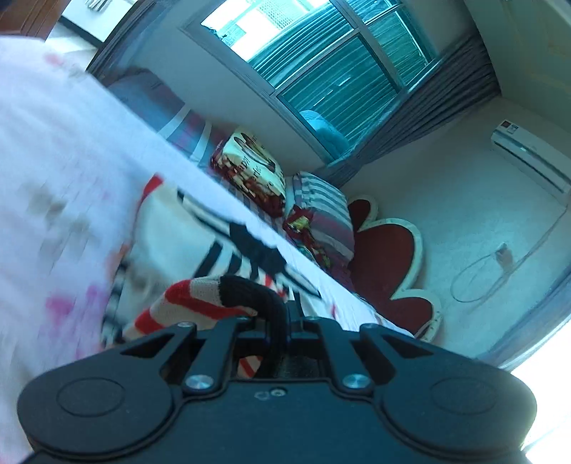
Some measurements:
What's the distance between point x=117, y=61 and point x=452, y=89?
[a] 5.52 meters
[b] 2.61 meters
[c] 1.23 meters
[d] 0.58 meters
b
At what distance from the camera does point x=452, y=89 appear?
[a] 1.18 meters
[b] 1.66 meters
[c] 2.35 meters
b
Calculate the distance from point x=72, y=334 to point x=271, y=205.
[a] 4.15 meters
[b] 2.37 meters
[c] 0.77 meters
[d] 1.35 meters
d
